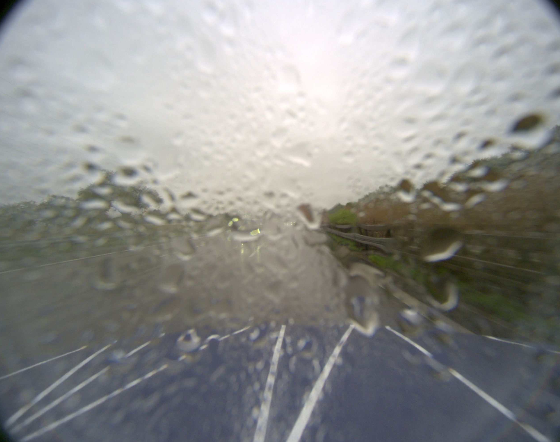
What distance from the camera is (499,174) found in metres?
28.8

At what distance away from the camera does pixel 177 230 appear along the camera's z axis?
3132 centimetres

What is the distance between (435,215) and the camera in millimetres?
5530

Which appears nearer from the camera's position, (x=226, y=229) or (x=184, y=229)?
(x=184, y=229)

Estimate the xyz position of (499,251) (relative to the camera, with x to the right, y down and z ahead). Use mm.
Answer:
(3434, 480, 3069)

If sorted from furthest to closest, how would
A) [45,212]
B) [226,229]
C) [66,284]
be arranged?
1. [226,229]
2. [45,212]
3. [66,284]

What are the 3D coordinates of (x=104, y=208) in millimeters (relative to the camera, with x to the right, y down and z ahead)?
(-36852, -2615, 43725)

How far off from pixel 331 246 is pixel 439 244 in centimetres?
777

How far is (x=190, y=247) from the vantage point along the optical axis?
14213 mm

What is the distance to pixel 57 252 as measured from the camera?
12819 millimetres

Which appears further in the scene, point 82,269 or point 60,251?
point 60,251

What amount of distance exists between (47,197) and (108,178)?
1820 cm

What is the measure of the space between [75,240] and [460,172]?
165ft

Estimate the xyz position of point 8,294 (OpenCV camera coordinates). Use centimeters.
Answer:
(-701, 190, 539)

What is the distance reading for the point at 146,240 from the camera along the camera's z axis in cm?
2044

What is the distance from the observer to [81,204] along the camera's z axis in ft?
97.8

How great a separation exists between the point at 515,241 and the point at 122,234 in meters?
26.8

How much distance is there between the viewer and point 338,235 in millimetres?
12074

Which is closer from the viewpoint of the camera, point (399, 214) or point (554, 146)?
point (399, 214)

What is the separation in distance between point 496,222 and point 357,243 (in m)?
4.74

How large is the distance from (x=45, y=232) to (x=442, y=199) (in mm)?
42601

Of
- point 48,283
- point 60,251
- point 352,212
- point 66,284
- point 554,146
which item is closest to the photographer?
point 66,284

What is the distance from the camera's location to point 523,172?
2490 centimetres
